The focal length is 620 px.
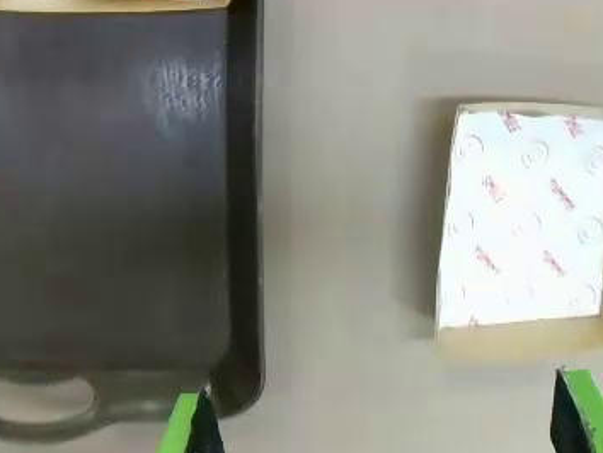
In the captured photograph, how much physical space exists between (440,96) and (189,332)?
194 millimetres

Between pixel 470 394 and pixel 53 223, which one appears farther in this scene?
pixel 470 394

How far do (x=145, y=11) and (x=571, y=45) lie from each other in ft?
0.78

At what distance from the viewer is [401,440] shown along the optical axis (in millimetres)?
379

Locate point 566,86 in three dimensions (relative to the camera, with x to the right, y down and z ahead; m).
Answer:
(0.155, -0.083, 0.332)

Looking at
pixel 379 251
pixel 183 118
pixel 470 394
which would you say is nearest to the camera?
pixel 183 118

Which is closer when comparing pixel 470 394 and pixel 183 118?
pixel 183 118

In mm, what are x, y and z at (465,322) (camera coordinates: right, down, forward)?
(99, 59, 361)

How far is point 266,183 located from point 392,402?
0.16 m

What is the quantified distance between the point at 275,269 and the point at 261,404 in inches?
3.41

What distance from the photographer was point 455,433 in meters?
0.38

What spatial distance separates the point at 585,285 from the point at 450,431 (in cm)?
13.0

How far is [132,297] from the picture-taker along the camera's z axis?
339 mm

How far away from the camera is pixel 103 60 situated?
306 mm

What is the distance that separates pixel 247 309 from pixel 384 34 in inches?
6.54

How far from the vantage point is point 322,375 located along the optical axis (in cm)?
36.3

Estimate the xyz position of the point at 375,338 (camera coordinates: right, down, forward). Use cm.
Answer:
(4.3, 6.6, 36.0)

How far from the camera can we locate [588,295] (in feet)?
1.20

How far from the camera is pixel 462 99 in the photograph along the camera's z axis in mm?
330

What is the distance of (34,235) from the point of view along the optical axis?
32.6cm

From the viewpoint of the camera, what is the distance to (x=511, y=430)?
1.264 feet

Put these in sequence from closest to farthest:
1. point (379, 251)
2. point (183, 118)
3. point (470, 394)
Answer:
point (183, 118) → point (379, 251) → point (470, 394)

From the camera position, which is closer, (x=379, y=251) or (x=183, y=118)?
(x=183, y=118)
